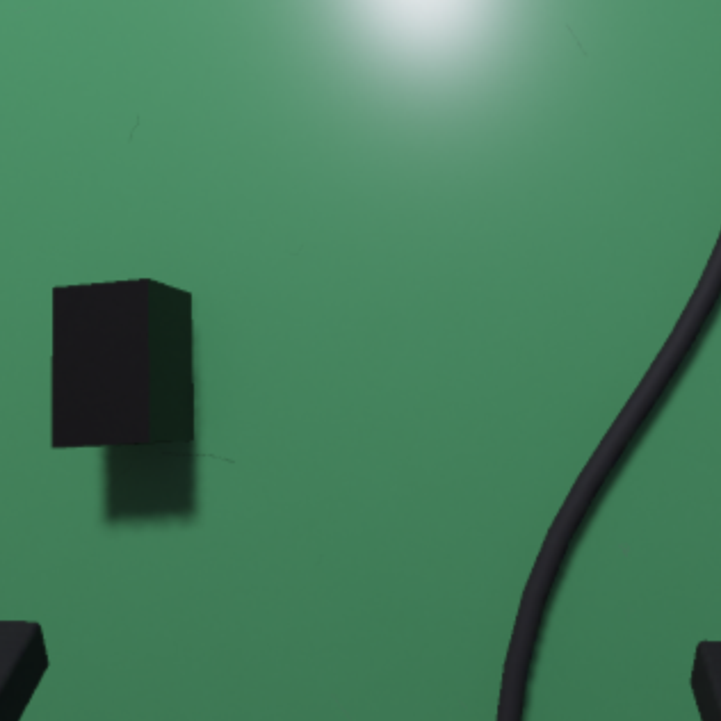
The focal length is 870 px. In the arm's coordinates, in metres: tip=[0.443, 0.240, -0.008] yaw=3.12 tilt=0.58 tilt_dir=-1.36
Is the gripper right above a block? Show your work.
Block: pixel (122, 363)
Going straight down, the gripper lands at: (443, 571)
Error right in the image ~ -0.073 m
Error up in the image ~ 0.046 m
Image right, in the arm's axes = (cos(yaw), sin(yaw)) = (cos(3.12), sin(3.12)) = (-1.000, 0.022)
Image up, in the arm's axes = (-sin(yaw), cos(yaw)) = (-0.022, -1.000)
Move = error right * image right + error up * image up = -0.073 * (-1.000, 0.022) + 0.046 * (-0.022, -1.000) = (0.072, -0.048) m
Target = tip + move = (0.443, 0.240) + (0.072, -0.048) = (0.515, 0.192) m
Distance to move = sqrt(0.072**2 + (-0.048)**2) = 0.087 m
Lined up (within 0.02 m)? 0.087 >= 0.02, so no
